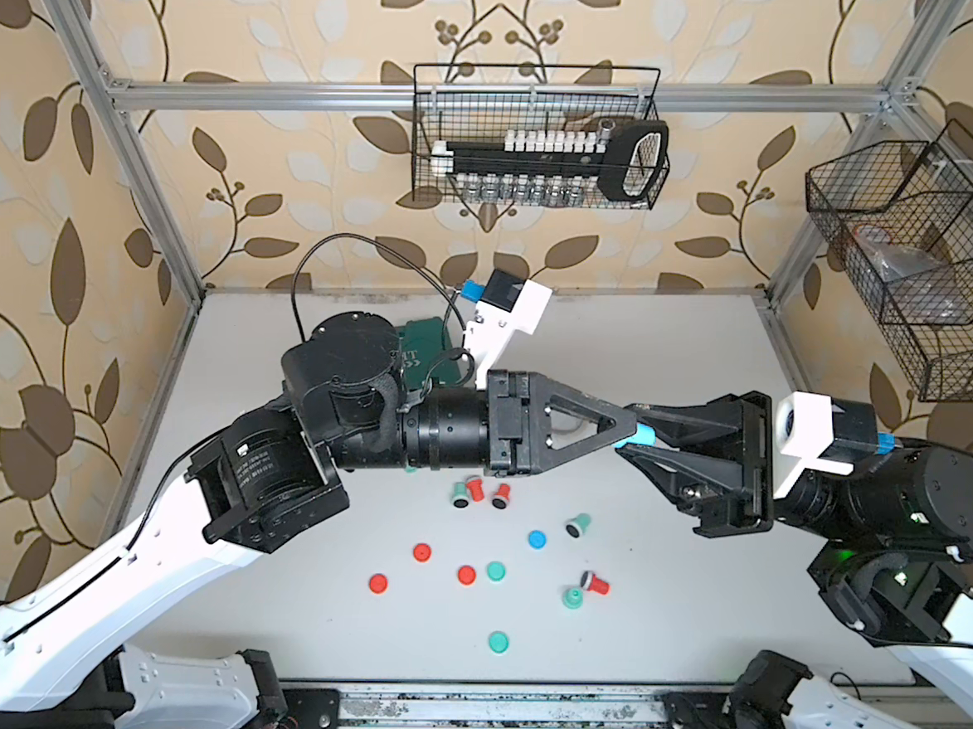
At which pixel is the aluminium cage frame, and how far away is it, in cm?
(884, 99), 91.9 cm
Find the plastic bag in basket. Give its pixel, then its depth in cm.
(921, 288), 71.5 cm
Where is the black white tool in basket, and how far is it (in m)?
(629, 162), 0.853 m
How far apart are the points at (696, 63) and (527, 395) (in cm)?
75.3
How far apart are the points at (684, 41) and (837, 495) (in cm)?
70.5
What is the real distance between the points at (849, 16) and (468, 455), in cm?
88.8
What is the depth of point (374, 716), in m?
0.765
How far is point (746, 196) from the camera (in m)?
1.090
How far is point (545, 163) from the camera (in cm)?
86.1
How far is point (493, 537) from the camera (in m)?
0.918
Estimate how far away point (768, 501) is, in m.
0.417
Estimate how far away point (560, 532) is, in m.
0.916
